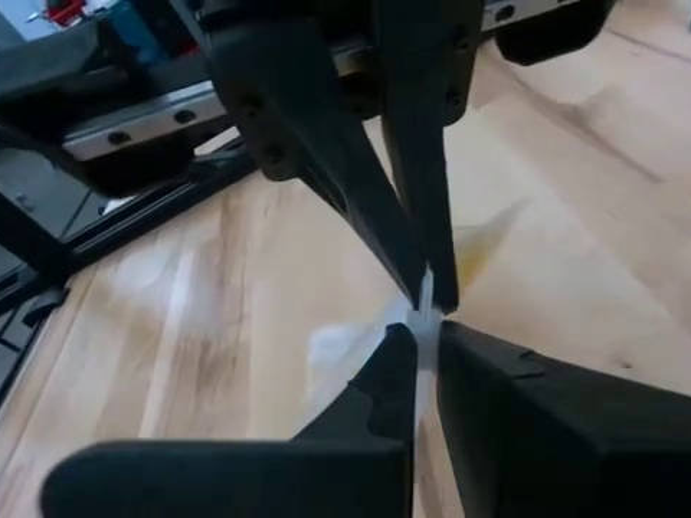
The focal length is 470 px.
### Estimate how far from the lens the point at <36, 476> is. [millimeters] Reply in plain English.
From the lens, the point at <36, 476> is about 339 mm away.

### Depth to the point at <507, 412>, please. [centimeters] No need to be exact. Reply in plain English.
Seen from the camera, the point at <507, 412> lies at a depth of 6 cm.

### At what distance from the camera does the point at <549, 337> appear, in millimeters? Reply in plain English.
Along the camera's viewing axis, the point at <549, 337> is 215 mm out.

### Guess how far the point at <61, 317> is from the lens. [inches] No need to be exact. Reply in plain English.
Relative to the camera, the point at <61, 317> sits at a depth of 20 in.

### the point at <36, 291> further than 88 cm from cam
No

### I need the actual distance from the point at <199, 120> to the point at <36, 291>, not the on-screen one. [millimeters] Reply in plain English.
As the crow flies, the point at <199, 120> to the point at <36, 291> is 558 mm.

